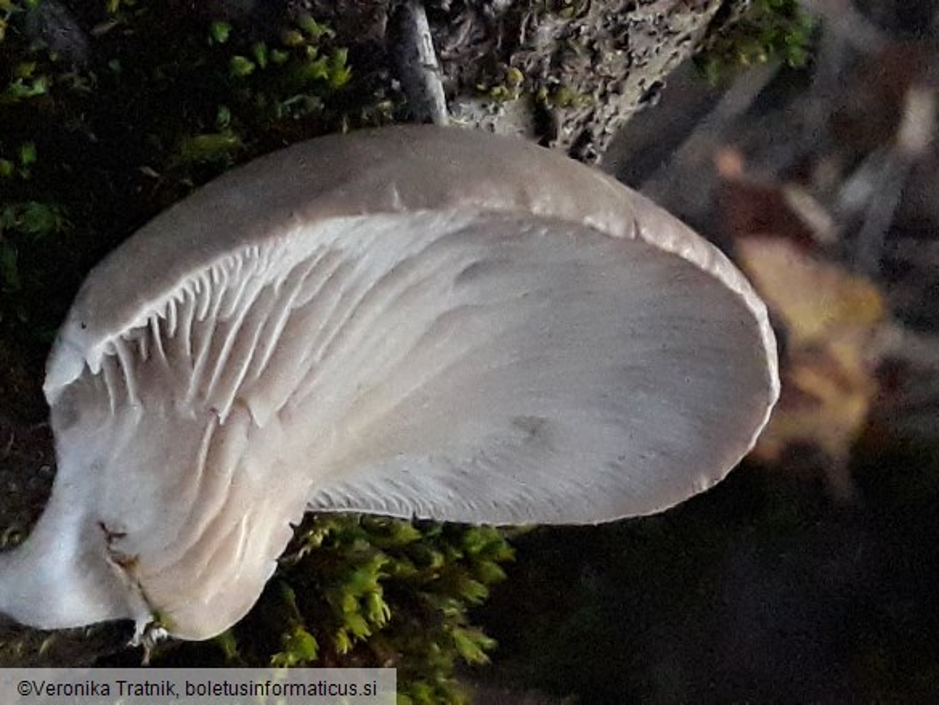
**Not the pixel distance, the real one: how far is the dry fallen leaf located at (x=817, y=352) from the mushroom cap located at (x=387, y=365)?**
13.6 centimetres

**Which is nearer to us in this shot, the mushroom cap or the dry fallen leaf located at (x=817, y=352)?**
The mushroom cap

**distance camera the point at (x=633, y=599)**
24.8 centimetres

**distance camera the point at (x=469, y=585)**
20.2 centimetres

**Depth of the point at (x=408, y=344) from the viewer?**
15.7 centimetres

